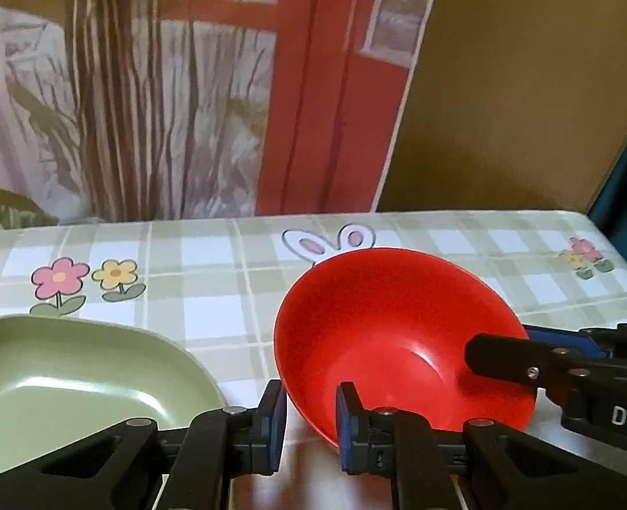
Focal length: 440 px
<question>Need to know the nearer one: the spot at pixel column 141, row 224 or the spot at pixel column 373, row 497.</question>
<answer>the spot at pixel column 373, row 497</answer>
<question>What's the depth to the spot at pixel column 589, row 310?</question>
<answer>31.5 cm</answer>
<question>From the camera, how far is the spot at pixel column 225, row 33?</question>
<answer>25.1 cm</answer>
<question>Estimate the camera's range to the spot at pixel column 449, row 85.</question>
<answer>34.4 cm</answer>
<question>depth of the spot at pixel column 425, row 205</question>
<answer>43.4 cm</answer>
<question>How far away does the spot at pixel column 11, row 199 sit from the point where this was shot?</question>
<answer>29.5 cm</answer>
